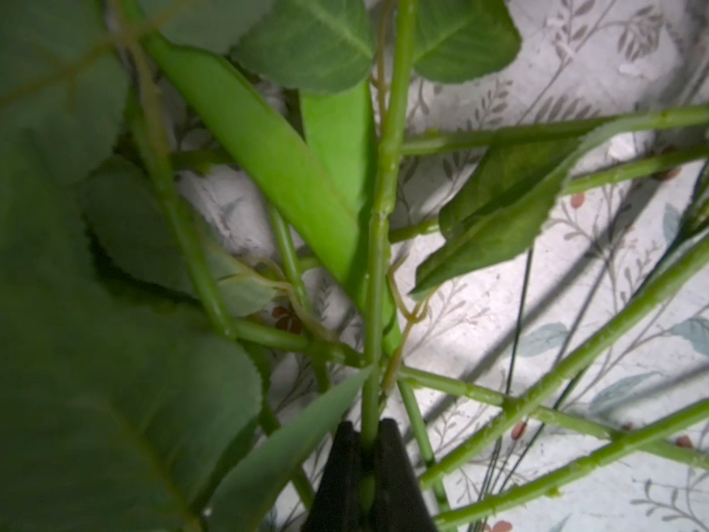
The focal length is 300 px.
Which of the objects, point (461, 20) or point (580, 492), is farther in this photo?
point (580, 492)

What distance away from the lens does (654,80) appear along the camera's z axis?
9.5 centimetres

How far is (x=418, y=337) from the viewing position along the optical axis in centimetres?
10.9

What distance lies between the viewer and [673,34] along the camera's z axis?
0.09 m

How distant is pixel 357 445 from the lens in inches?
3.27

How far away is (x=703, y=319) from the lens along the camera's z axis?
0.11 metres

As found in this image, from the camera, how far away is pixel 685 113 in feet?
0.28

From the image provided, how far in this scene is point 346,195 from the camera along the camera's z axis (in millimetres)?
80

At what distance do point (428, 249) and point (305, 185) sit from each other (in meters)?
0.05

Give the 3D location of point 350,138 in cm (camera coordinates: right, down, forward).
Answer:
(-0.1, -3.1, 7.7)

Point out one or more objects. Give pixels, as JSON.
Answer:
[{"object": "single green stem", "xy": [372, 277]}]

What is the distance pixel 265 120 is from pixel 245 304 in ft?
0.15

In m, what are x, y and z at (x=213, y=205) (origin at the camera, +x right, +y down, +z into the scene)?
(-0.047, -0.019, 0.101)

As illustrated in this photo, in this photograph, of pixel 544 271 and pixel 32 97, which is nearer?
pixel 32 97

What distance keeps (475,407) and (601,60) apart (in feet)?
0.39

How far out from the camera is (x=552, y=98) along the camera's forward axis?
9.6 centimetres

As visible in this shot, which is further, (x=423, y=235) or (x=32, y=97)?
(x=423, y=235)
